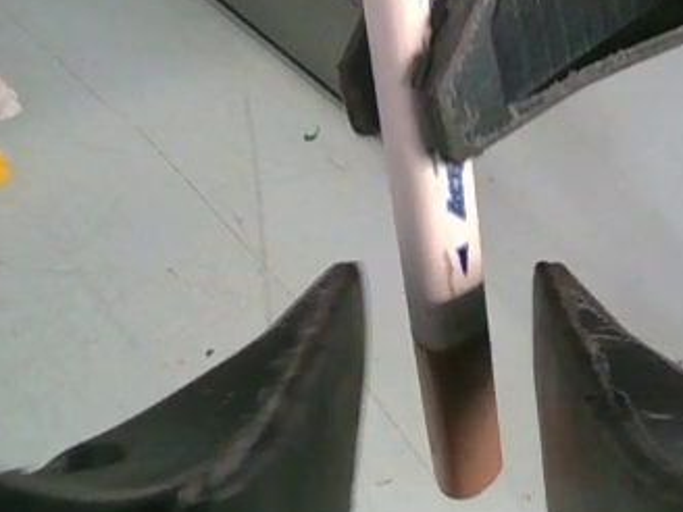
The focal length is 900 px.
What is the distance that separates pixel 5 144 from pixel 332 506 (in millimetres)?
268

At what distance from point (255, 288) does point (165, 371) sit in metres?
0.051

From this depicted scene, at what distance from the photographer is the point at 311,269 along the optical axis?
37.4 cm

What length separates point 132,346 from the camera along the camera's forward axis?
32.6cm

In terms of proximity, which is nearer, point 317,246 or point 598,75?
point 598,75

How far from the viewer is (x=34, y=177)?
344mm

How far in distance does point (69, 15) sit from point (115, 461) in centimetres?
35.1

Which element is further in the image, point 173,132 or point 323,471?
point 173,132

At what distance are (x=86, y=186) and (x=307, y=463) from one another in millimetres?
272

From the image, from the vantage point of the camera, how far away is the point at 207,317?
34.4 centimetres

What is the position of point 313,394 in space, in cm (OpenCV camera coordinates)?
(-0.3, 1.5, 10.2)

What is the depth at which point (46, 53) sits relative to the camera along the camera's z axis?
1.231 feet

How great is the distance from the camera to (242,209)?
0.376 metres

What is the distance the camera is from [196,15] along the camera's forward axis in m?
0.423

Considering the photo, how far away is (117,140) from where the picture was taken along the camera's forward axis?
36.7cm

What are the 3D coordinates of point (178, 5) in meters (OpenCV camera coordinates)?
(-0.075, -0.117, 0.421)

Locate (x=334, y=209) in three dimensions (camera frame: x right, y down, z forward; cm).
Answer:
(-0.2, -2.1, 39.7)

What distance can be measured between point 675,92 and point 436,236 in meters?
0.509

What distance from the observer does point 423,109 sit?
12.1 centimetres

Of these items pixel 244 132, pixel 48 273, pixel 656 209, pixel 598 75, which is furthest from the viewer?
pixel 656 209

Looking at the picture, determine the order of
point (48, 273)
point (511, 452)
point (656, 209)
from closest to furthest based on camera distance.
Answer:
point (48, 273) < point (511, 452) < point (656, 209)

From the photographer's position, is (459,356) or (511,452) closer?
(459,356)

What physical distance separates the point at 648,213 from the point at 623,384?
0.430 metres
